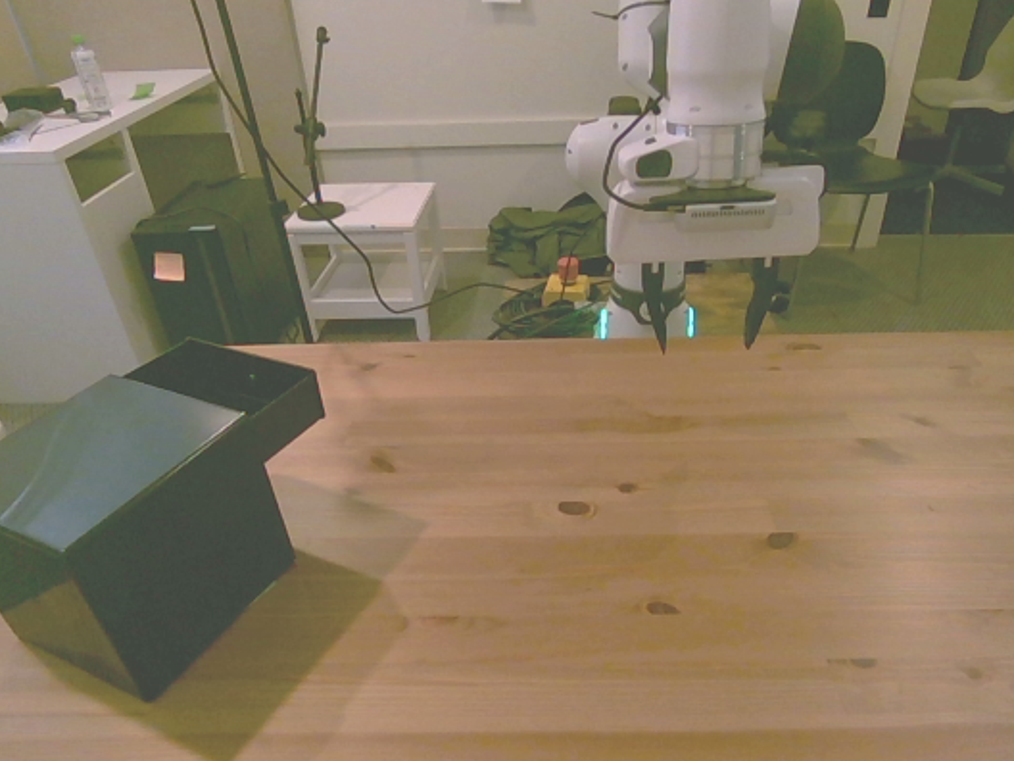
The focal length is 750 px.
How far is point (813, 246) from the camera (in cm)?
69.6
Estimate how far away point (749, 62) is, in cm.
60.5
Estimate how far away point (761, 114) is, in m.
0.634
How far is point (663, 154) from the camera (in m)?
0.649
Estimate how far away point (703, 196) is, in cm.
66.7
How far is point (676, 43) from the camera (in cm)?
61.9
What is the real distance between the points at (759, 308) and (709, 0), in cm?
27.9
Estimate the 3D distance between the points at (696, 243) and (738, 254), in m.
0.042
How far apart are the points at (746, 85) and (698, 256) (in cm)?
15.4
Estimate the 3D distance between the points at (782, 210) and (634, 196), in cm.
13.8
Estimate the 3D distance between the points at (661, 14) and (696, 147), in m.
0.141
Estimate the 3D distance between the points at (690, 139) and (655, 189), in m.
0.051
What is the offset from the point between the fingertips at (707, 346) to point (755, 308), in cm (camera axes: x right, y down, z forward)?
4.0, -3.6, -3.2
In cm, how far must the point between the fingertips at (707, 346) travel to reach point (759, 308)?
6.5
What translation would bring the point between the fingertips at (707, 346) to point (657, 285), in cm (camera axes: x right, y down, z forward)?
-5.7, -5.7, -4.1
